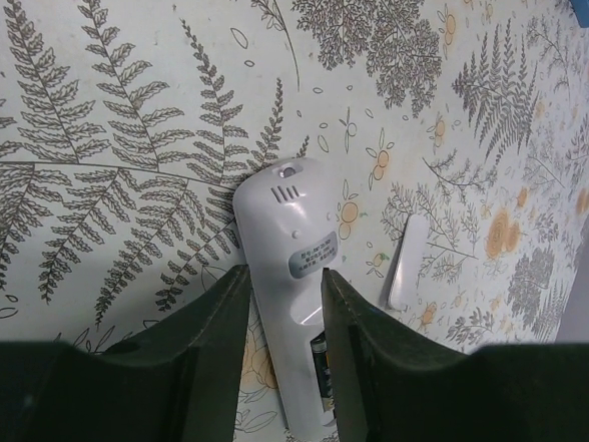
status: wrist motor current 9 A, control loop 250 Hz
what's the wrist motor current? Wrist motor current is 9 A.
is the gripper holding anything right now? Nothing, the jaws look open
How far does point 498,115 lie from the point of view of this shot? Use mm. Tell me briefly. Somewhere near 303 mm.
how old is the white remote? Can't tell its age from a photo.
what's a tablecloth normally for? It covers a table to protect it and make it look nicer.
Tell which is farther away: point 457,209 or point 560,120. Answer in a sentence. Point 560,120 sits farther back.
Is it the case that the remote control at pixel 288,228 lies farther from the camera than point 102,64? yes
